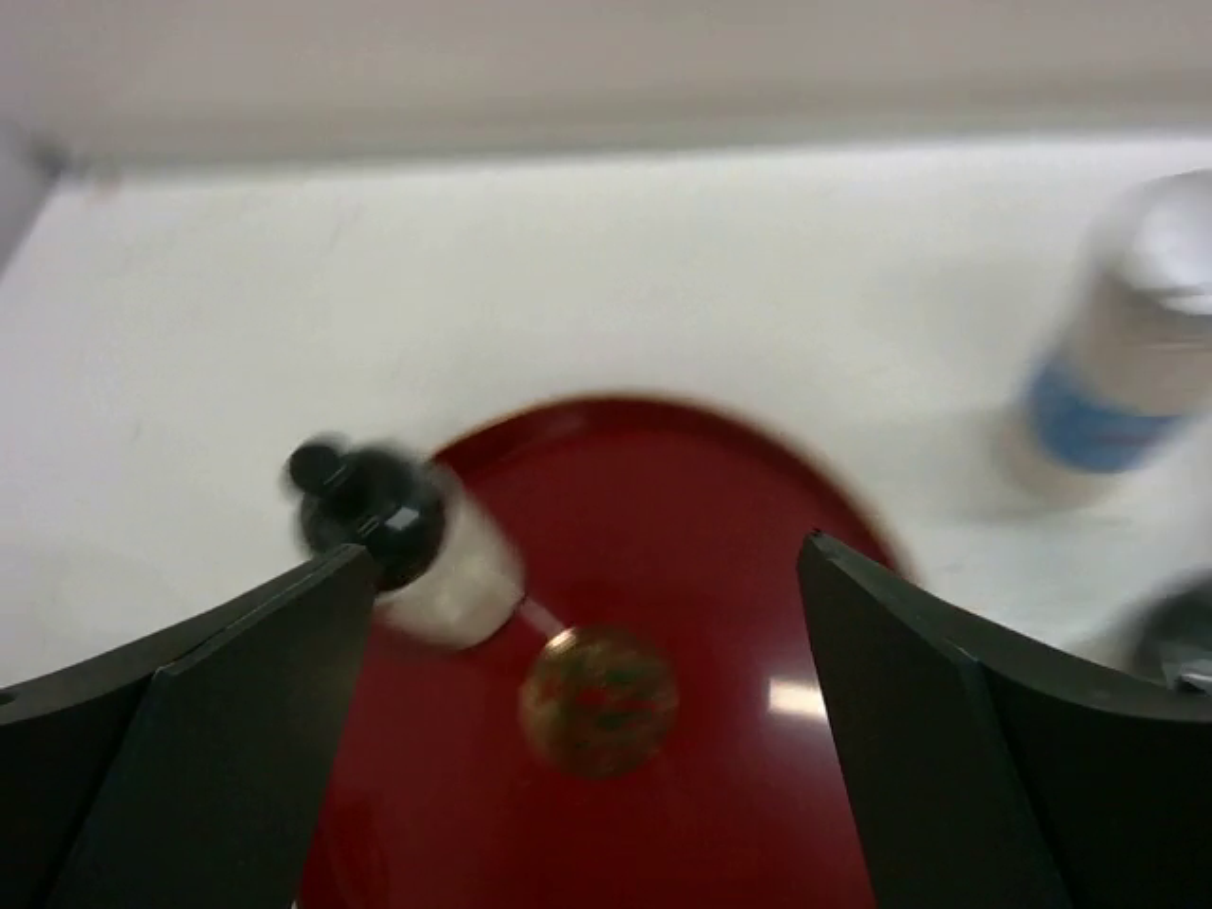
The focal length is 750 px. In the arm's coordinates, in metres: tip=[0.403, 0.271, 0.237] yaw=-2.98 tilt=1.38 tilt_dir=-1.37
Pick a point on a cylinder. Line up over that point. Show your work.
Cylinder: pixel (1114, 360)
Going straight down, the gripper lands at: (696, 731)
Error right in the picture: about 0.160 m
Error up in the picture: about 0.095 m
Picture right, in the arm's axes = (cos(yaw), sin(yaw)) = (cos(-2.98), sin(-2.98)) = (-0.987, -0.161)
Picture up, in the arm's axes = (-sin(yaw), cos(yaw)) = (0.161, -0.987)
Move = error right * picture right + error up * picture up = 0.160 * (-0.987, -0.161) + 0.095 * (0.161, -0.987) = (-0.143, -0.120) m
Target = tip + move = (0.403, 0.271) + (-0.143, -0.120) = (0.260, 0.151) m
Distance to move = sqrt((-0.143)^2 + (-0.120)^2) = 0.187 m
Already lined up (within 0.02 m)? 0.187 >= 0.02, so no
